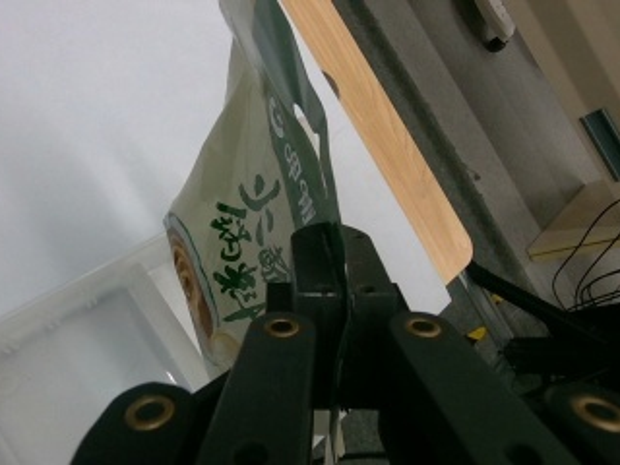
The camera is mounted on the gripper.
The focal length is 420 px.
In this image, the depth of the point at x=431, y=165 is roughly 5ft.
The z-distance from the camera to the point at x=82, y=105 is 1ft.
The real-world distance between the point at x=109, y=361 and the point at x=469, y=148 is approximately 5ft.
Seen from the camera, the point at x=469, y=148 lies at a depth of 5ft.
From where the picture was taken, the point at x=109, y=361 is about 1ft away.
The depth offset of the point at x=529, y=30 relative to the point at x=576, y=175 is -2ft.
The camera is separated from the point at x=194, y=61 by 1ft.
